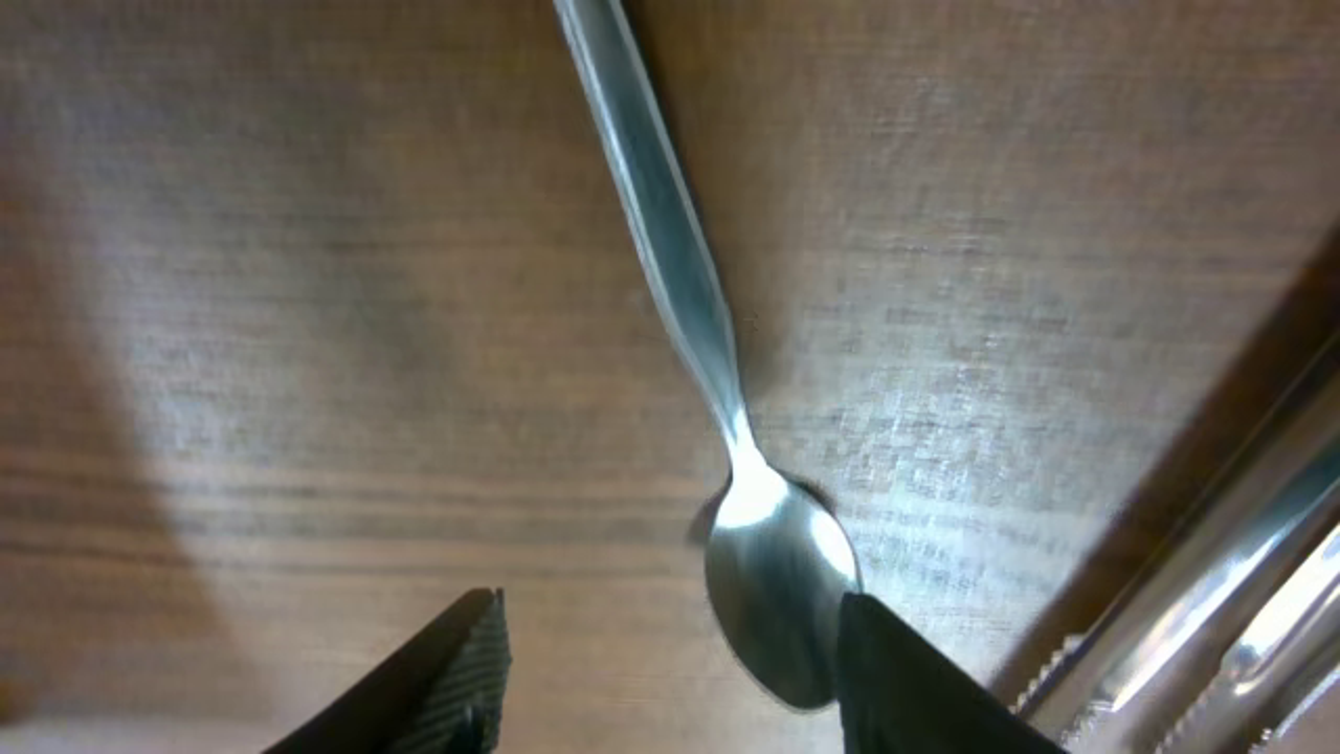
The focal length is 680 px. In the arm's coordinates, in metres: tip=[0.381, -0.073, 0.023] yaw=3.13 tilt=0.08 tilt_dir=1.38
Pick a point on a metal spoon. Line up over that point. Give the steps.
Metal spoon: at (731, 493)
Going straight down, the gripper lands at: (666, 483)
Error right in the image ≈ 0.011 m
Error up in the image ≈ -0.001 m
Image right, in the arm's axes = (cos(yaw), sin(yaw)) = (cos(3.13), sin(3.13)) = (-1.000, 0.012)
Image up, in the arm's axes = (-sin(yaw), cos(yaw)) = (-0.012, -1.000)
Move = error right · image right + error up · image up = 0.011 · (-1.000, 0.012) + (-0.001) · (-0.012, -1.000) = (-0.011, 0.001) m
New position = tip + move = (0.381, -0.073) + (-0.011, 0.001) = (0.370, -0.072) m
Distance to move = √((-0.011)² + 0.001²) = 0.011 m
Lined up to begin with (within 0.02 m)? 0.011 < 0.02, so yes
